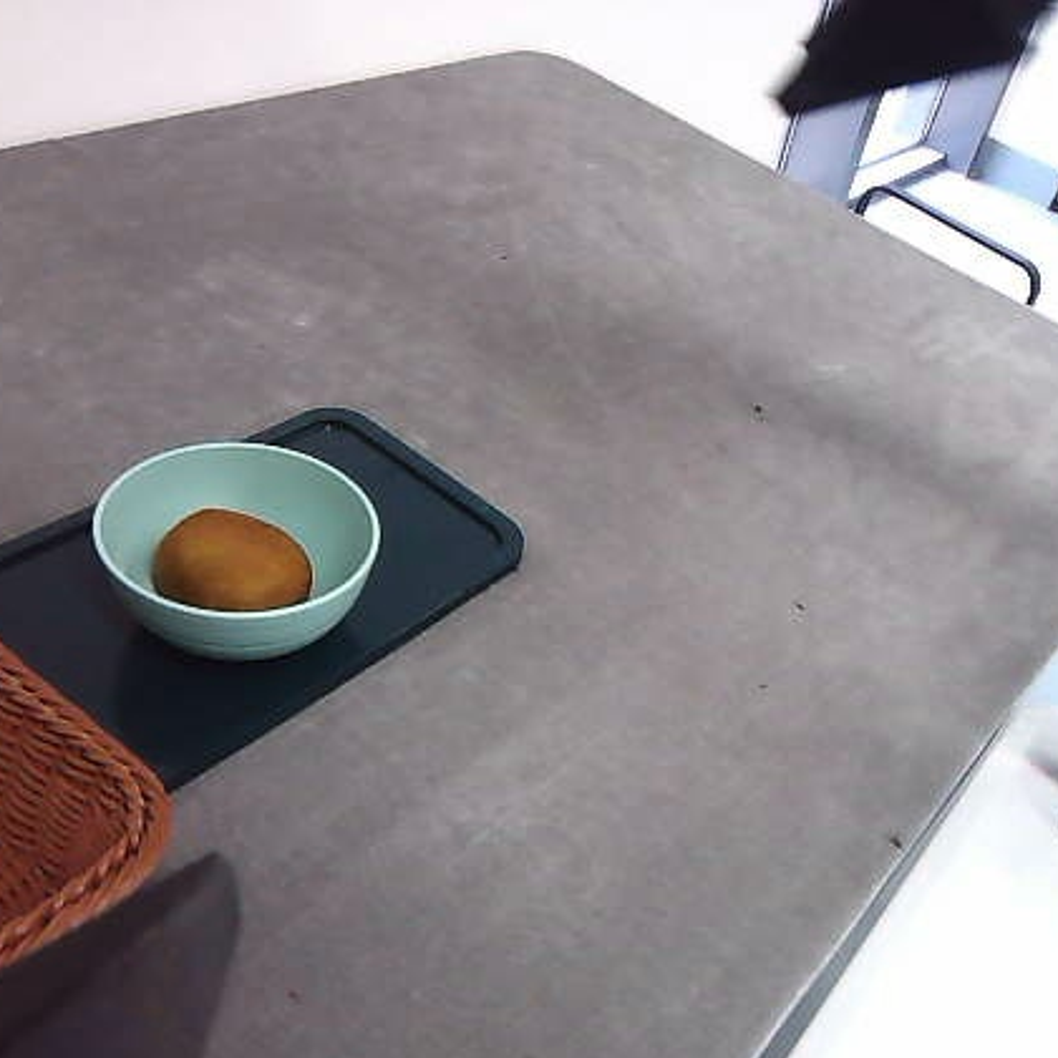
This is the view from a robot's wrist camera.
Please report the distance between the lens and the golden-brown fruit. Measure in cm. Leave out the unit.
52
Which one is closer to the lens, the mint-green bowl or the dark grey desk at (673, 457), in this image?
mint-green bowl
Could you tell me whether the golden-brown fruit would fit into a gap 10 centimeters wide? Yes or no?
Yes.
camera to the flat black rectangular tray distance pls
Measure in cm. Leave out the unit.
62
